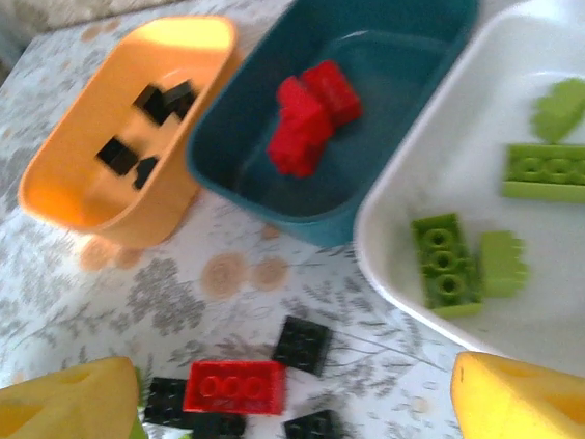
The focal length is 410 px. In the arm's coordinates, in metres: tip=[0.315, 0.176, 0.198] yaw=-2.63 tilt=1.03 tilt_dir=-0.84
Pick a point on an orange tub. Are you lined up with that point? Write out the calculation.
Orange tub: at (68, 190)
Where the gripper would land if lowered vertically: (399, 432)
Gap right in the image ≈ -0.295 m
Gap up in the image ≈ 0.231 m
Image right, in the arm's axes = (cos(yaw), sin(yaw)) = (cos(-2.63), sin(-2.63)) = (-0.872, -0.490)
Image up, in the arm's axes = (-sin(yaw), cos(yaw)) = (0.490, -0.872)
Move = gap right · image right + gap up · image up = -0.295 · (-0.872, -0.490) + 0.231 · (0.490, -0.872) = (0.370, -0.057) m
New position = tip + move = (0.315, 0.176) + (0.370, -0.057) = (0.685, 0.119) m
Length of the move = √(0.370² + (-0.057)²) = 0.374 m
Lined up (within 0.02 m)? 0.374 ≥ 0.02, so no
